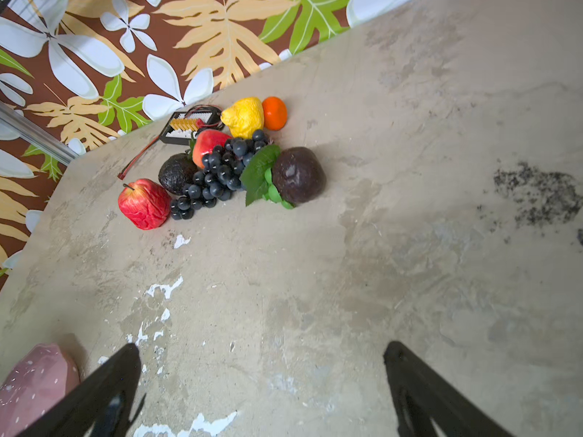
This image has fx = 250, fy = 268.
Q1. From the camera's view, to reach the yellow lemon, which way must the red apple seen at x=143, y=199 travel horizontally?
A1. right

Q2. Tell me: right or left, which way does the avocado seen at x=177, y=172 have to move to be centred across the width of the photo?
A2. right

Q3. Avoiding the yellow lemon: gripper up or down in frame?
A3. down

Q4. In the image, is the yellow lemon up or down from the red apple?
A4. up

